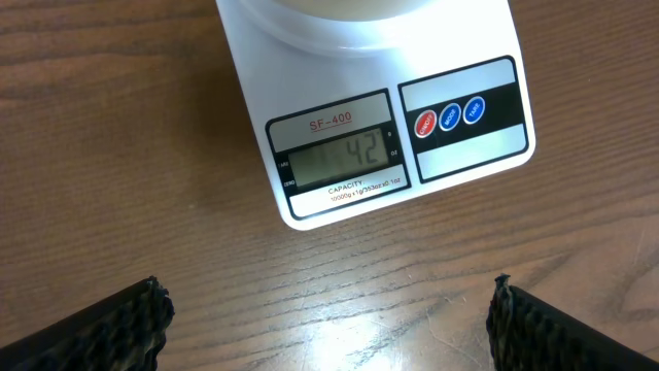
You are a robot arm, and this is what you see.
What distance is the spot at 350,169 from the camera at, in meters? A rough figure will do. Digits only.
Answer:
0.18
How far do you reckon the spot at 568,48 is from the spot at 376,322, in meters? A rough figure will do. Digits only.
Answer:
0.21
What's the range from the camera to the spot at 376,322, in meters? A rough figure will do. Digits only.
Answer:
0.20
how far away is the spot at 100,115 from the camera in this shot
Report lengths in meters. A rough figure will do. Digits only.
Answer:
0.18
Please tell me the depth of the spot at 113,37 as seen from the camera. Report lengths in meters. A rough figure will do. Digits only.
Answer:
0.18
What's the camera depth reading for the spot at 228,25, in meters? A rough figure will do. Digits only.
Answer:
0.16
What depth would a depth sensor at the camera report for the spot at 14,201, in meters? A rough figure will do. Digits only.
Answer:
0.18
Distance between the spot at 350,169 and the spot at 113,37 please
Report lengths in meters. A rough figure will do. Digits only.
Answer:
0.15
